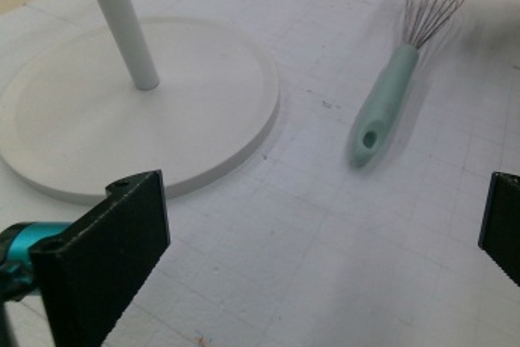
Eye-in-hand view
Grasp planning: width of the pale green handle located at x=385, y=100?
(1) 2.6cm
(2) 5.3cm
(1)
Estimate the camera's range to the whisk located at x=430, y=9.
(1) 110.2cm
(2) 37.7cm
(3) 188.5cm
(4) 64.5cm
(2)
What is the distance between the camera and the pale green handle located at x=385, y=100?
(1) 48.6cm
(2) 11.6cm
(3) 5.7cm
(4) 23.8cm
(4)
